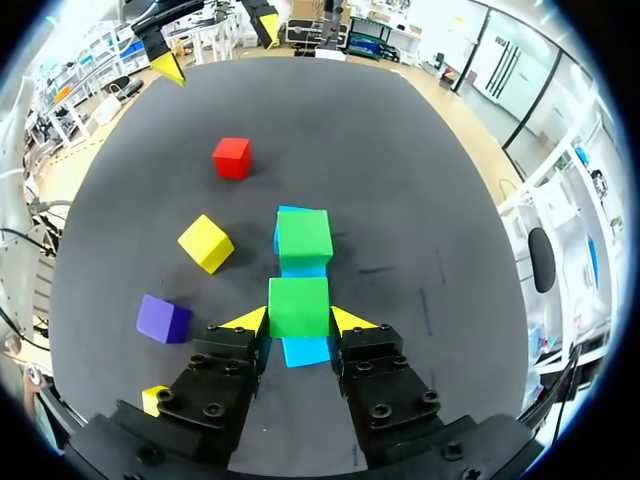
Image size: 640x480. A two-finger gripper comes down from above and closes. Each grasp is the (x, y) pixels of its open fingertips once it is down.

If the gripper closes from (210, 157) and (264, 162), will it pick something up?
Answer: Yes

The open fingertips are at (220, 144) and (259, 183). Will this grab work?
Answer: Yes

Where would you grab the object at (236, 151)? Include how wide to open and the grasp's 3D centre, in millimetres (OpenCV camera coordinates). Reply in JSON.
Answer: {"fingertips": [[212, 161], [258, 164]], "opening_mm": 53, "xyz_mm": [-76, -74, 205]}

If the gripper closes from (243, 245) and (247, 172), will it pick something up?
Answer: No

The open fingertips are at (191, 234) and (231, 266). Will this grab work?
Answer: Yes

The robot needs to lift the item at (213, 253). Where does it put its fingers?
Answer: [[206, 296], [214, 209]]

